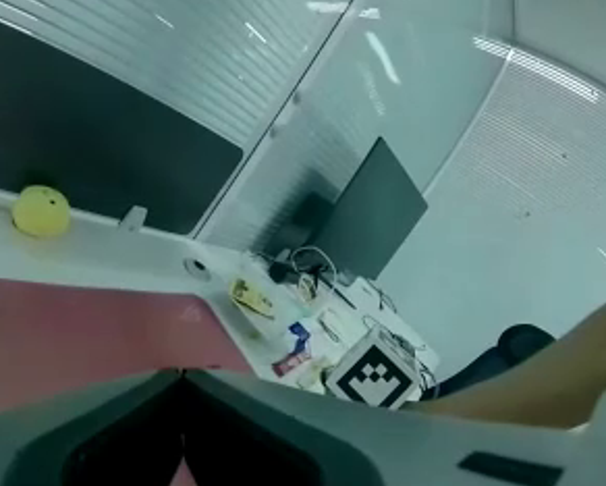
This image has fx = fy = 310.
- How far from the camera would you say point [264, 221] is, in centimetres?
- 90.1cm
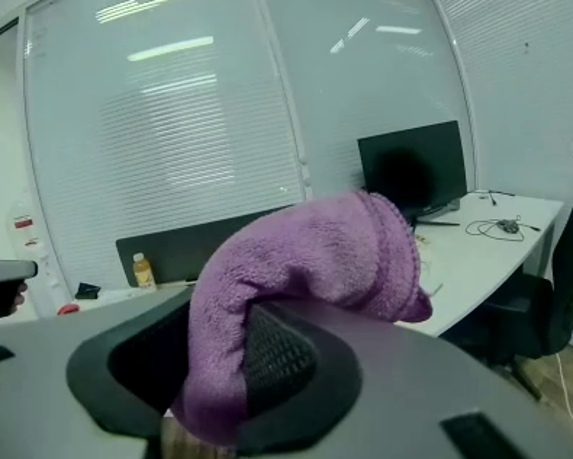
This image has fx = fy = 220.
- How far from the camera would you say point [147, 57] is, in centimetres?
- 61.2cm
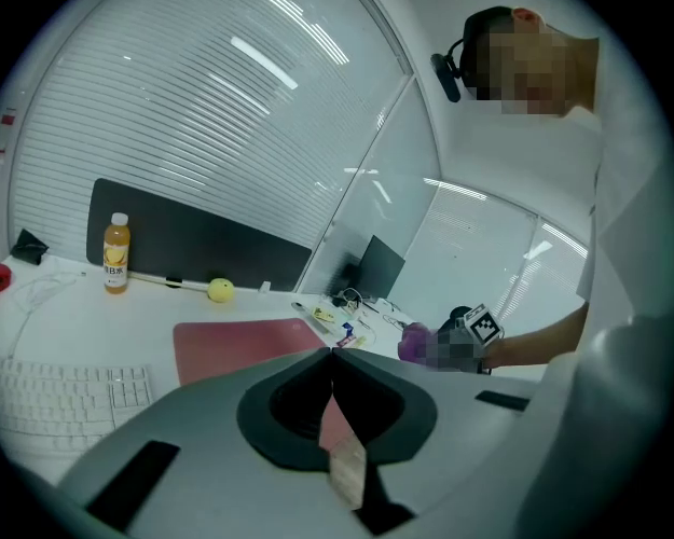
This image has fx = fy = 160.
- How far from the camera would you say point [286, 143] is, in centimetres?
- 47.5cm
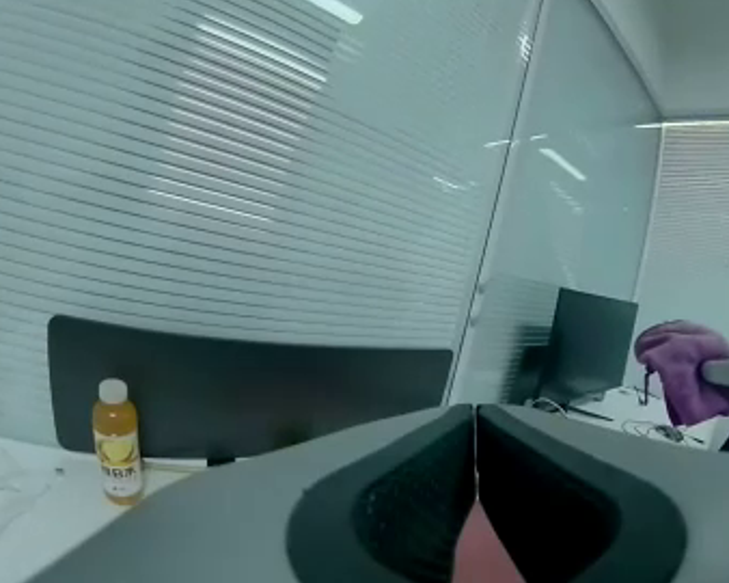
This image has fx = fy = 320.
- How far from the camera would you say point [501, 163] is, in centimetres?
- 77.3cm
